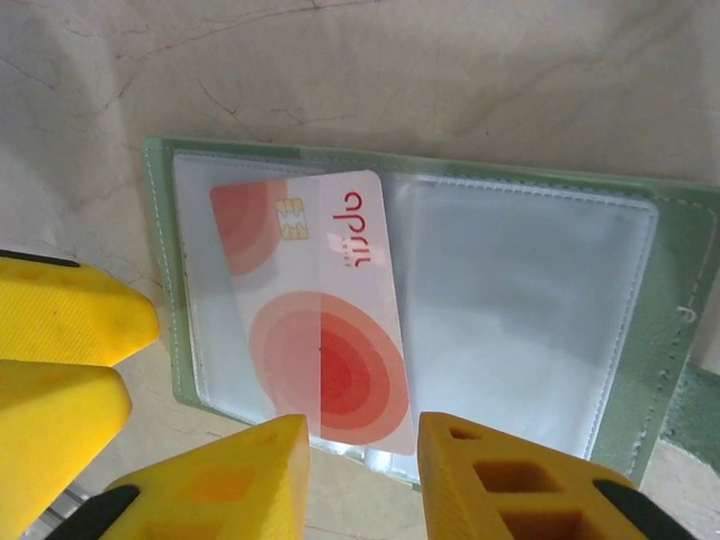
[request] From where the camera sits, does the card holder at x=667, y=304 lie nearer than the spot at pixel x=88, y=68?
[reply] Yes.
